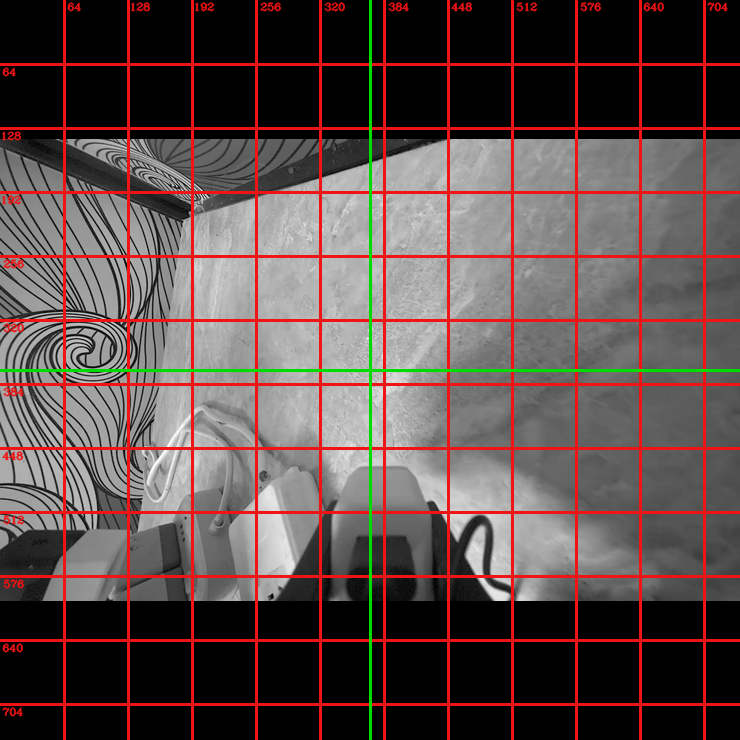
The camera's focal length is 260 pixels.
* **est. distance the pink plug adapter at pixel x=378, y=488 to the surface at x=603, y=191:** 132mm
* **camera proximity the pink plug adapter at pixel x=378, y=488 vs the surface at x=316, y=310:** the pink plug adapter at pixel x=378, y=488
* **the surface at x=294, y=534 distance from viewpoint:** 155mm
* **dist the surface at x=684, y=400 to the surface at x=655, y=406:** 7mm
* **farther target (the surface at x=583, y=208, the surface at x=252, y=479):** the surface at x=252, y=479
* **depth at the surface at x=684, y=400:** 80mm
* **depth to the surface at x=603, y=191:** 97mm
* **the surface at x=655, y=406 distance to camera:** 84mm
